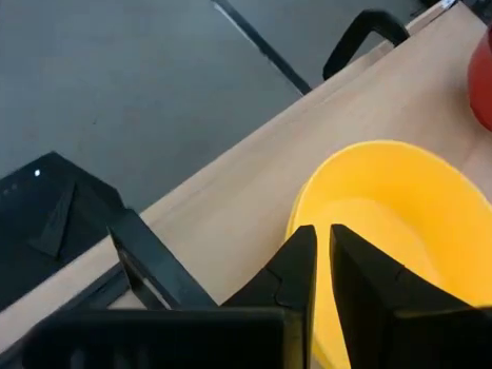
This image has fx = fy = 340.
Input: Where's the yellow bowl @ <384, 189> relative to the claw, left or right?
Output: Right
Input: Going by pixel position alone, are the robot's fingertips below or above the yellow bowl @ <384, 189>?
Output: Below
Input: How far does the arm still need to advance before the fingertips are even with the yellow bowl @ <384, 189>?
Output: 8.8 centimeters
